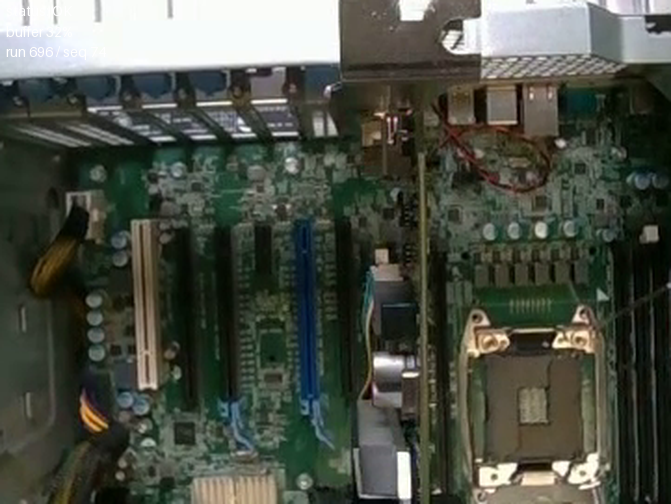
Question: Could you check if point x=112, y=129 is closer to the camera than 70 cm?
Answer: Yes

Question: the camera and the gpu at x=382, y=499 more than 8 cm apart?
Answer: Yes

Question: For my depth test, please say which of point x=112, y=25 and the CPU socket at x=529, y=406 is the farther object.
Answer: The CPU socket at x=529, y=406

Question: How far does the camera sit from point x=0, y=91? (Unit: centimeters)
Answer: 26.4 cm

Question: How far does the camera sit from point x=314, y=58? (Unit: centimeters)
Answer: 22.8 cm

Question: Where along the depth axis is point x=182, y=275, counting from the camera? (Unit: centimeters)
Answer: 37.9 cm

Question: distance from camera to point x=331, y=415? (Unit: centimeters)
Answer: 38.1 cm

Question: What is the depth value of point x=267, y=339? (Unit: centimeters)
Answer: 38.2 cm

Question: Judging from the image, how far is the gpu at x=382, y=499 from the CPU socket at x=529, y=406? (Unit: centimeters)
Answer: 28.0 cm

